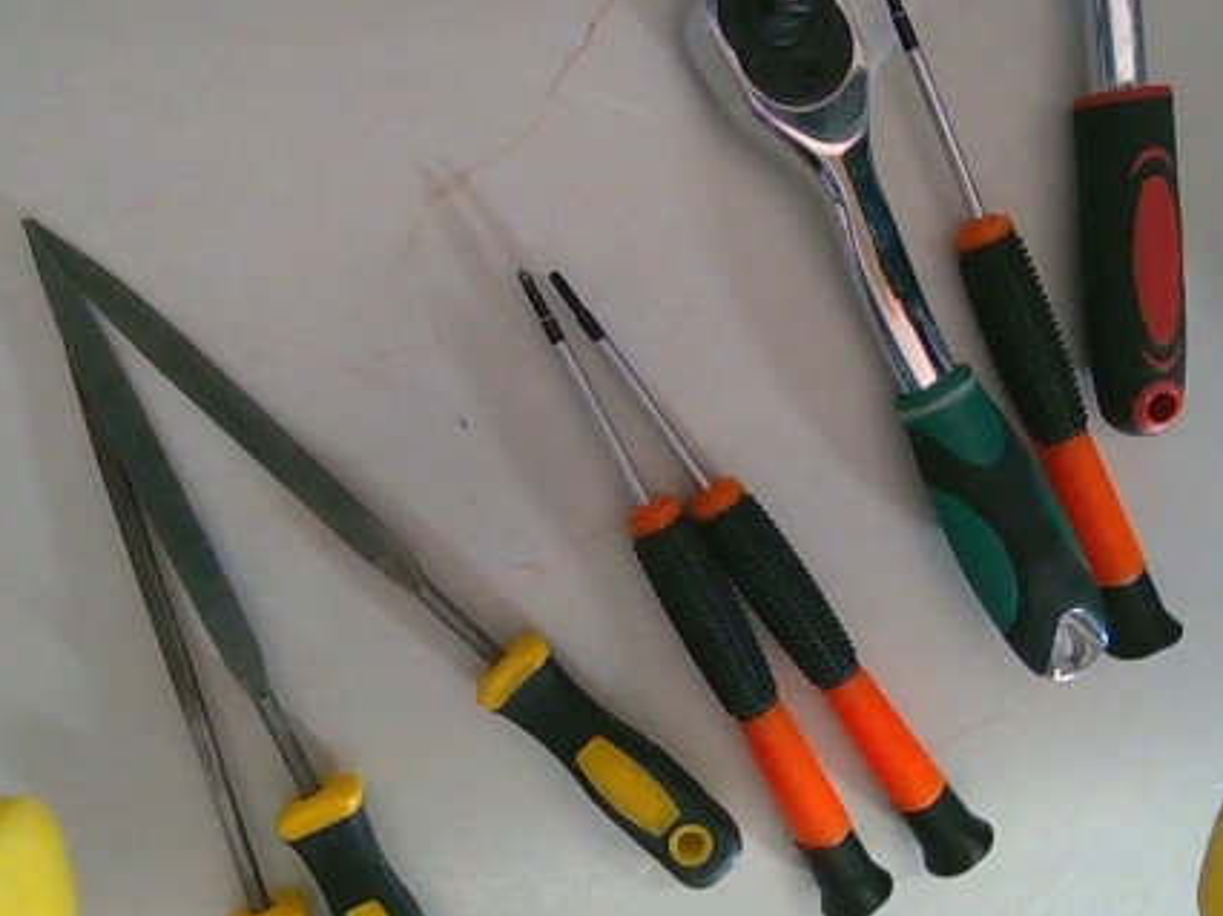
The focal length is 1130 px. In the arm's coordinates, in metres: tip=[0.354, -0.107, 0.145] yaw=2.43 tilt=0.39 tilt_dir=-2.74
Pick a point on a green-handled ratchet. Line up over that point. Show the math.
Green-handled ratchet: at (991, 501)
Going straight down, the gripper lands at: (515, 555)
Offset right in the image ≈ 0.089 m
Offset up in the image ≈ 0.010 m
Image right, in the arm's axes = (cos(yaw), sin(yaw)) = (cos(2.43), sin(2.43)) = (-0.757, 0.653)
Image up, in the arm's axes = (-sin(yaw), cos(yaw)) = (-0.653, -0.757)
Move = offset right * image right + offset up * image up = 0.089 * (-0.757, 0.653) + 0.010 * (-0.653, -0.757) = (-0.074, 0.051) m
New position = tip + move = (0.354, -0.107) + (-0.074, 0.051) = (0.280, -0.056) m
Distance to move = sqrt((-0.074)^2 + 0.051^2) = 0.090 m
Lined up before moving (within 0.02 m)? 0.090 >= 0.02, so no
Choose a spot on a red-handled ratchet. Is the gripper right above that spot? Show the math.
Red-handled ratchet: at (1123, 179)
Going straight down, the gripper lands at: (515, 555)
Offset right in the image ≈ 0.114 m
Offset up in the image ≈ 0.070 m
Image right, in the arm's axes = (cos(yaw), sin(yaw)) = (cos(2.43), sin(2.43)) = (-0.757, 0.653)
Image up, in the arm's axes = (-sin(yaw), cos(yaw)) = (-0.653, -0.757)
Move = offset right * image right + offset up * image up = 0.114 * (-0.757, 0.653) + 0.070 * (-0.653, -0.757) = (-0.132, 0.021) m
New position = tip + move = (0.354, -0.107) + (-0.132, 0.021) = (0.222, -0.086) m
Distance to move = sqrt((-0.132)^2 + 0.021^2) = 0.134 m
Lined up (within 0.02 m)? 0.134 >= 0.02, so no
